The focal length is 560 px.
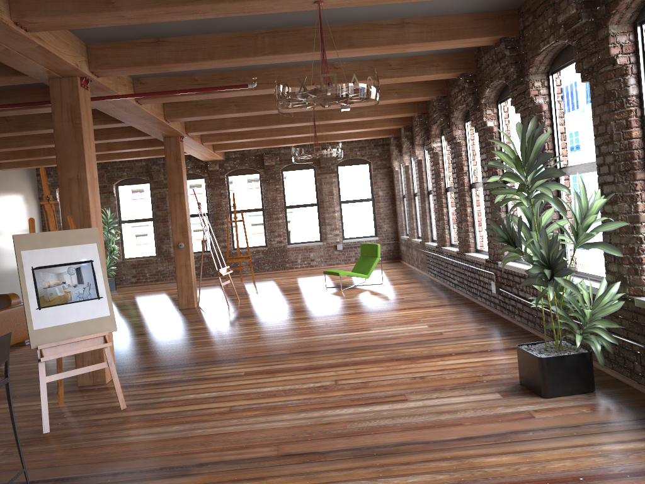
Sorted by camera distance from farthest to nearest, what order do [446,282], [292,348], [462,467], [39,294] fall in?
1. [446,282]
2. [292,348]
3. [39,294]
4. [462,467]

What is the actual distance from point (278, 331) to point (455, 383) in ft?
10.4

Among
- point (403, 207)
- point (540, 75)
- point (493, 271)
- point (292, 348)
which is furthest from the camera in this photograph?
point (403, 207)

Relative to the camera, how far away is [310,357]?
589 centimetres

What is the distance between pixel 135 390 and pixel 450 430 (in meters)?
3.06

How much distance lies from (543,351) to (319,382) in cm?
192

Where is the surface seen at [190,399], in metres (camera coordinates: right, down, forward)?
(-1.15, 1.59, 4.86)

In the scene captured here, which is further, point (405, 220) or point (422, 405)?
point (405, 220)

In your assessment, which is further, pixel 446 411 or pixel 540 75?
pixel 540 75

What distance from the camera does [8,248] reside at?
510 inches

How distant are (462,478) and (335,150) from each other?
229 inches

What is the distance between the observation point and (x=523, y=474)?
304 centimetres

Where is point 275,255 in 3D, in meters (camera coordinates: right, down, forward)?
(-1.25, 1.05, 14.83)

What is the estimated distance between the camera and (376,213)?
14977 millimetres

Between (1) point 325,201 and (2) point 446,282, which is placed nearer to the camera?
(2) point 446,282

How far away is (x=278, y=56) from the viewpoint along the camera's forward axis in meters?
5.64

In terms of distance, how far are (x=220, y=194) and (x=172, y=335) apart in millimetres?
7445

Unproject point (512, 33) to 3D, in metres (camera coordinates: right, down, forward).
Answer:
(1.92, -1.85, 5.66)

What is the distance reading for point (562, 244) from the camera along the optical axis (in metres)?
5.56

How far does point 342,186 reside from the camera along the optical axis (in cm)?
1506

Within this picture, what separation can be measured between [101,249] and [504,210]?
4.74 metres

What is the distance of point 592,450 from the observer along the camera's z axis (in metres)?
3.26

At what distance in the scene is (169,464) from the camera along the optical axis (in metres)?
3.58
